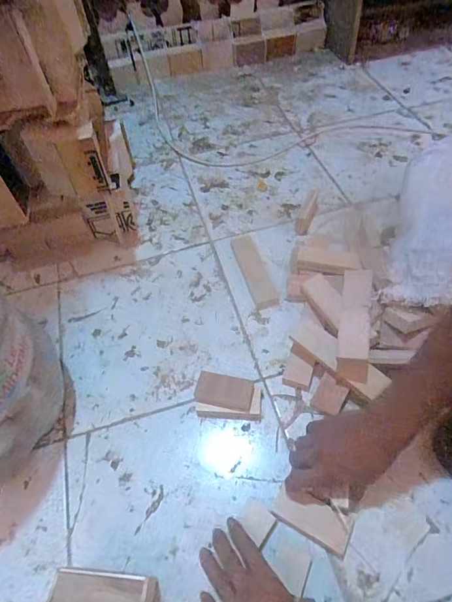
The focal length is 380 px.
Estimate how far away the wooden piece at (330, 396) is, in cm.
54.6
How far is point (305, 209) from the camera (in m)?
0.778
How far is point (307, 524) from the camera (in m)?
0.457
